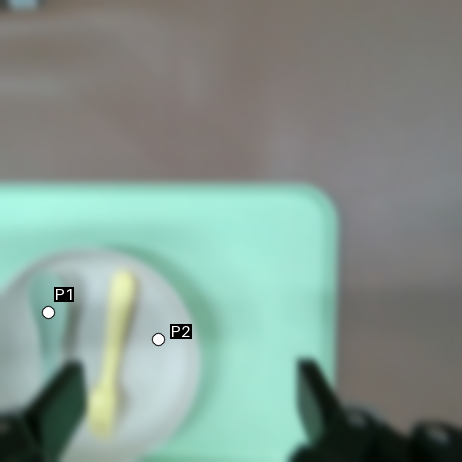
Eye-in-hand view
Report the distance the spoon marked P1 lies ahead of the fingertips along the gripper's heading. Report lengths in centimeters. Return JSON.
{"value_cm": 17.5}
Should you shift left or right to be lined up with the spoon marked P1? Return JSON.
{"value": "left"}
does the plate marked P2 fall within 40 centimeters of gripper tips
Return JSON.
{"value": true}
